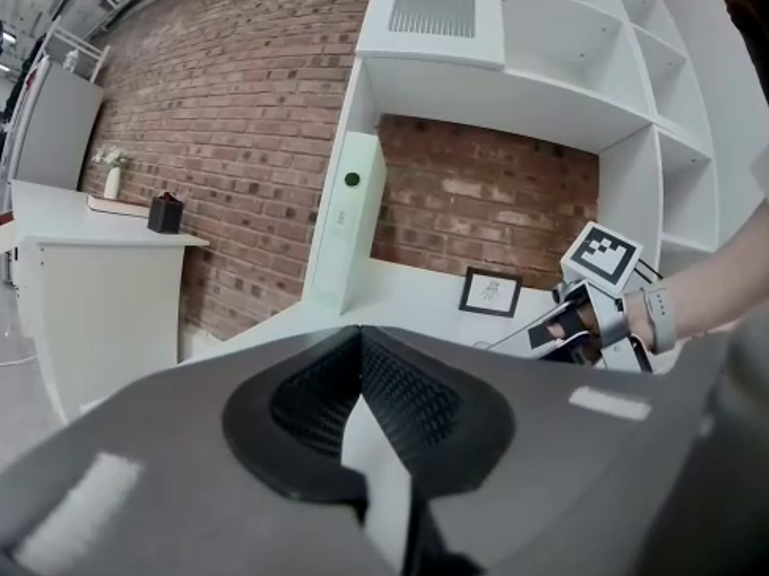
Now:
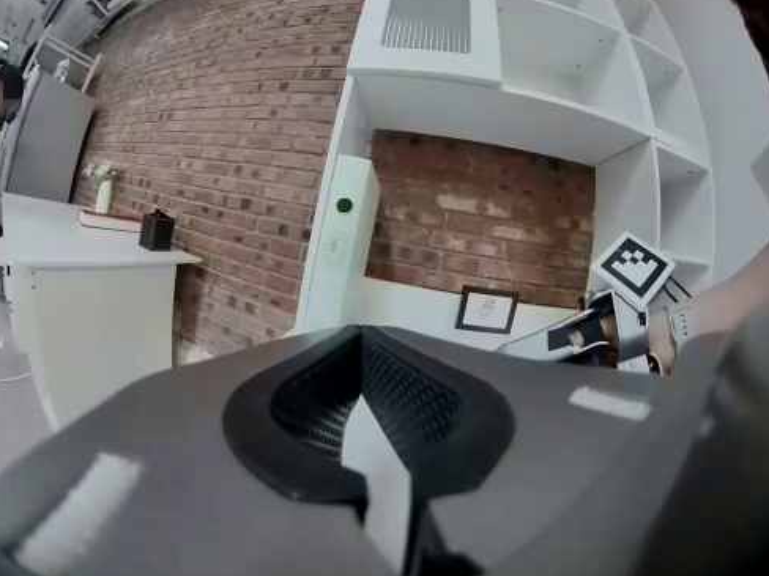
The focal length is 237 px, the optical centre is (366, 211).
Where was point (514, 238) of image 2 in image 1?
[518, 223]
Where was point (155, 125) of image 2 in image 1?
[164, 113]
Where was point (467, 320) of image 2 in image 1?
[471, 302]
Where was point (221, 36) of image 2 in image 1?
[230, 26]
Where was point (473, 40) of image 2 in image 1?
[478, 25]
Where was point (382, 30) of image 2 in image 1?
[389, 16]
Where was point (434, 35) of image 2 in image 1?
[439, 21]
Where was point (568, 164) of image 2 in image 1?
[572, 151]
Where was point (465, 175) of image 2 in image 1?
[470, 160]
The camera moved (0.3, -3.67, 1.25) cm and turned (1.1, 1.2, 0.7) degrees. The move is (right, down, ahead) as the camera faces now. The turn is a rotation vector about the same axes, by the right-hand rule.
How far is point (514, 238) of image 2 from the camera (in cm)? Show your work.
In image 1: (518, 223)
Lens distortion: too large to triangulate
Depth ≈ 63.7 cm
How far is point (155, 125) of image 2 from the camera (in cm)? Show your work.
In image 1: (164, 113)
Lens distortion: too large to triangulate
Depth ≈ 95.3 cm
